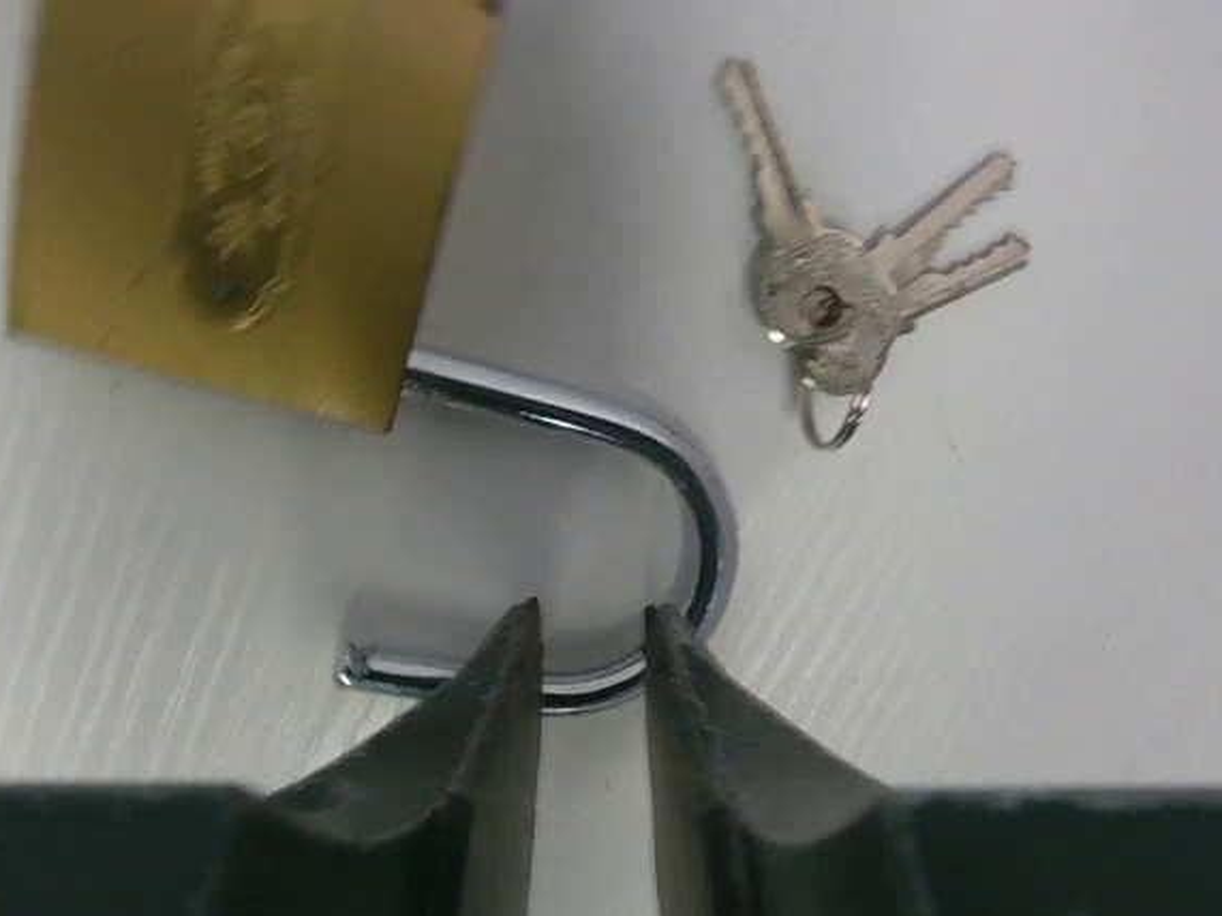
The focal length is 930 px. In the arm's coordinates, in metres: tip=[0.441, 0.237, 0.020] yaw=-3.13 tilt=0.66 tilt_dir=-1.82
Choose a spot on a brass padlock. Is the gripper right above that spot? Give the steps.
Brass padlock: pixel (249, 123)
Spot straight below the gripper: (581, 603)
Gap right in the picture ≈ -0.044 m
Gap up in the picture ≈ 0.073 m
Picture right, in the arm's axes = (cos(yaw), sin(yaw)) = (cos(-3.13), sin(-3.13)) = (-1.000, -0.012)
Picture up, in the arm's axes = (-sin(yaw), cos(yaw)) = (0.012, -1.000)
Move = gap right * picture right + gap up * picture up = -0.044 * (-1.000, -0.012) + 0.073 * (0.012, -1.000) = (0.045, -0.072) m
Goal = tip + move = (0.441, 0.237) + (0.045, -0.072) = (0.486, 0.165) m
Length of the move = sqrt(0.045^2 + (-0.072)^2) = 0.085 m
Lined up (within 0.02 m)? 0.085 >= 0.02, so no
